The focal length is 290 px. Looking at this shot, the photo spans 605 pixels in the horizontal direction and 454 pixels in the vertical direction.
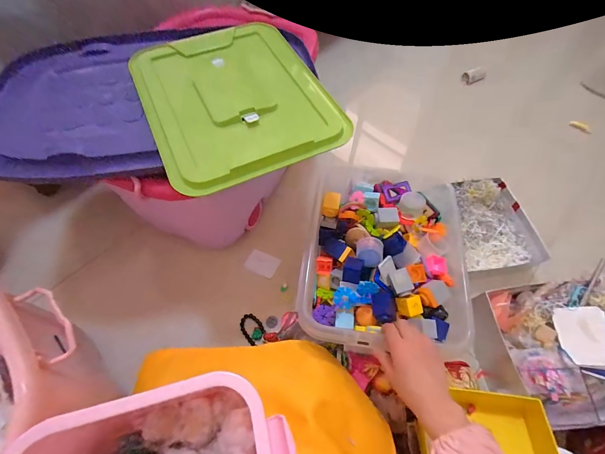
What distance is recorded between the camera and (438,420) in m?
0.349

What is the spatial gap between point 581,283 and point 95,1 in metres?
1.048

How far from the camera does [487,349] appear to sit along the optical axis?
1.851ft

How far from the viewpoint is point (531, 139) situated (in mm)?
1697

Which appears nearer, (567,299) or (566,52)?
(567,299)

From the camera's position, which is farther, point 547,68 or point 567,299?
point 547,68

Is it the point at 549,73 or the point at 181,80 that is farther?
the point at 549,73

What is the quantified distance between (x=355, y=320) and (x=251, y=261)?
278 mm

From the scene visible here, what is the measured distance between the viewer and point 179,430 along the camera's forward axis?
1.144 feet

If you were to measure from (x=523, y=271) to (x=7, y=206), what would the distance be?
1.212 meters

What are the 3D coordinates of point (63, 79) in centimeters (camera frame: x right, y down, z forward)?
(-37.8, -23.2, 45.3)

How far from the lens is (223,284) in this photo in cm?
83.6

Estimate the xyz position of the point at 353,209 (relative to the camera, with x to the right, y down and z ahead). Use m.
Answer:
(0.105, -0.036, 0.597)

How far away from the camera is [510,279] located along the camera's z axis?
720 mm

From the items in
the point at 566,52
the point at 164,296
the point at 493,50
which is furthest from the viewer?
the point at 493,50

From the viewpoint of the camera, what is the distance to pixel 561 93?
4.927 ft

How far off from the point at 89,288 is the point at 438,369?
2.323 feet

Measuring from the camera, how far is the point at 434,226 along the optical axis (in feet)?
1.972

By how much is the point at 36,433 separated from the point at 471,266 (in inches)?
28.62

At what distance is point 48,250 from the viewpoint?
0.799 meters

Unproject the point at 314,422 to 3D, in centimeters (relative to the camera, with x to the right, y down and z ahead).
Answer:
(1.8, 28.0, 41.1)

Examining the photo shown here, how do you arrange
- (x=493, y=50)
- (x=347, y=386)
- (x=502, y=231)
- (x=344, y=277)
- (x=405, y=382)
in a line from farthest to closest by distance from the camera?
(x=493, y=50) > (x=502, y=231) > (x=344, y=277) > (x=347, y=386) > (x=405, y=382)

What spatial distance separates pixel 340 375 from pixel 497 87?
211.7 cm
